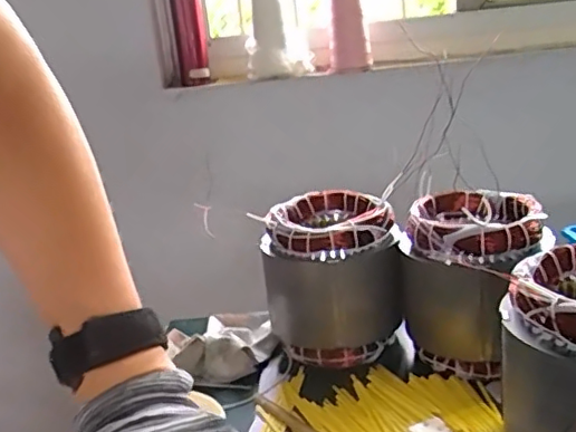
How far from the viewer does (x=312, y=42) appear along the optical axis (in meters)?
1.197

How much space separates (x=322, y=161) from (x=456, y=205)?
0.479 meters

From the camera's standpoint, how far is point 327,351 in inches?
26.96

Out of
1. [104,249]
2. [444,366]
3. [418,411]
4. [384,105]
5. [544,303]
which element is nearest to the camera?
[104,249]

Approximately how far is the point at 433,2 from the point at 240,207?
20.92 inches

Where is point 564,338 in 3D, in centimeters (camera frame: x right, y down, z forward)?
(19.5, 8.6, 43.8)

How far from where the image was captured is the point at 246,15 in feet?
4.769

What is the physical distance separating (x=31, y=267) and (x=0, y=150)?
0.063 meters

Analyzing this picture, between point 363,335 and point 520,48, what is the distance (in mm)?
770

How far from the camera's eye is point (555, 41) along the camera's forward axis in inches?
46.38

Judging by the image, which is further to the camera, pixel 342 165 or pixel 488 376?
pixel 342 165

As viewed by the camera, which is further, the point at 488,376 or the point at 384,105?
the point at 384,105

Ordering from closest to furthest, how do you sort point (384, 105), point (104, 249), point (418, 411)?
point (104, 249), point (418, 411), point (384, 105)

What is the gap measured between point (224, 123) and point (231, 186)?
0.398 ft

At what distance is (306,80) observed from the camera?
3.849 feet

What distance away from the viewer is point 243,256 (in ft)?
4.100

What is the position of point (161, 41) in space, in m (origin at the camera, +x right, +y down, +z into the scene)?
(-0.234, -0.324, 1.185)

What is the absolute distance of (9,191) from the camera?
33.9 cm

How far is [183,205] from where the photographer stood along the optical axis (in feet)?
4.138

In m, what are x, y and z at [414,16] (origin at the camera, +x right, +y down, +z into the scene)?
(0.256, -0.403, 1.258)

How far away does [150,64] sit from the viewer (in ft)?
4.028

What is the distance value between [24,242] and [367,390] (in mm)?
393
